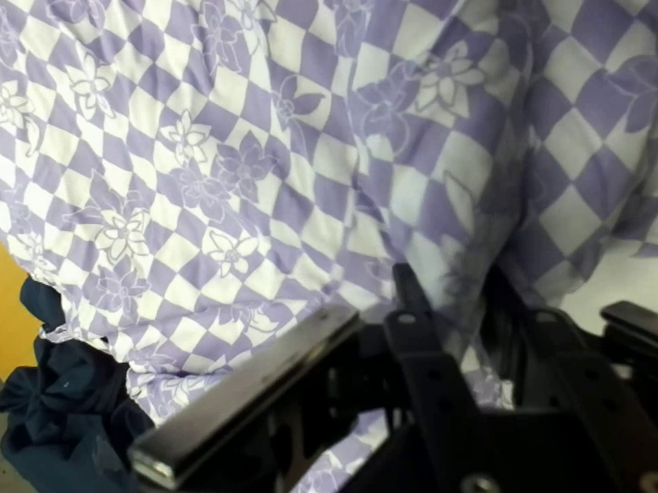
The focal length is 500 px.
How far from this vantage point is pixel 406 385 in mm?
92

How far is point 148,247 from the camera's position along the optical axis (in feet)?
0.795

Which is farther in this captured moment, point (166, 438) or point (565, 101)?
point (565, 101)

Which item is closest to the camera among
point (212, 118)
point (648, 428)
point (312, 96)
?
point (648, 428)

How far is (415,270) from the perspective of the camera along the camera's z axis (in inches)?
5.83

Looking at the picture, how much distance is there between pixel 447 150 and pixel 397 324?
0.159 feet

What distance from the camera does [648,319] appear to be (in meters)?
0.120

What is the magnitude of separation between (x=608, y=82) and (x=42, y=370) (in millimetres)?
449

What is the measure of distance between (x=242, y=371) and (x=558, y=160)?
0.341ft

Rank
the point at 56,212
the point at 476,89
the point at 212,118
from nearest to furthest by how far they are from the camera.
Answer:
the point at 476,89 → the point at 212,118 → the point at 56,212

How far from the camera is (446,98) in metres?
0.134

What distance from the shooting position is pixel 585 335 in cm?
12.2

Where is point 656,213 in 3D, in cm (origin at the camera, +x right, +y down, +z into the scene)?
(11.2, -1.1, 16.4)

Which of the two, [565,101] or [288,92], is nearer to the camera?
[565,101]

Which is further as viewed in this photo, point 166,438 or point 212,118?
point 212,118

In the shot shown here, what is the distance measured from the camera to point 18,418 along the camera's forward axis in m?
0.435

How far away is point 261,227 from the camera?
0.206 m

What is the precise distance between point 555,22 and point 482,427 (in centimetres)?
11.6

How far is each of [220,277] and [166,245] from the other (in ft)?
0.102

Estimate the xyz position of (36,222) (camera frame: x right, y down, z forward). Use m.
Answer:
(-0.145, -0.012, 0.262)

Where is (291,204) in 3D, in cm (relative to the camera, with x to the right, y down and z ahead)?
(-1.4, -1.6, 19.4)

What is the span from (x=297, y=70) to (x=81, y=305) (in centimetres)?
17.0

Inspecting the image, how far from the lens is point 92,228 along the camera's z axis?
0.255 metres
